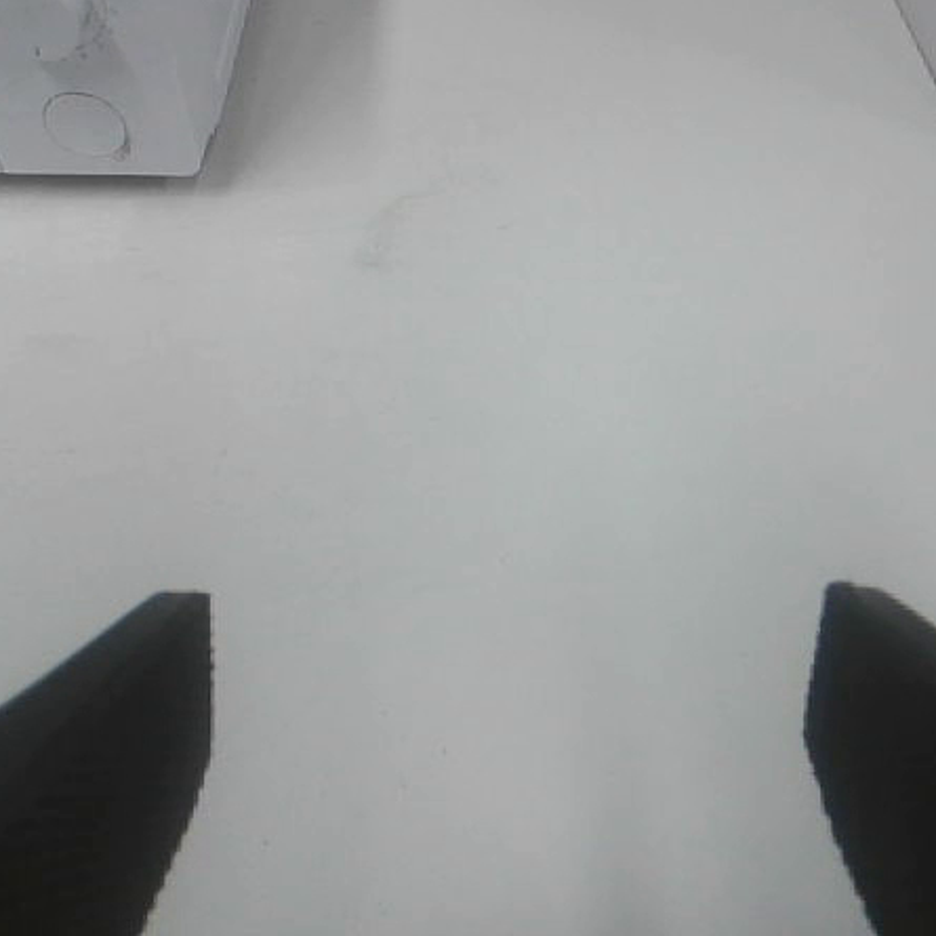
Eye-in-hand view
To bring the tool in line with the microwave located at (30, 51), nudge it left.
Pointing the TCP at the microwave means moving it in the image up.
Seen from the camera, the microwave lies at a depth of 17 inches.
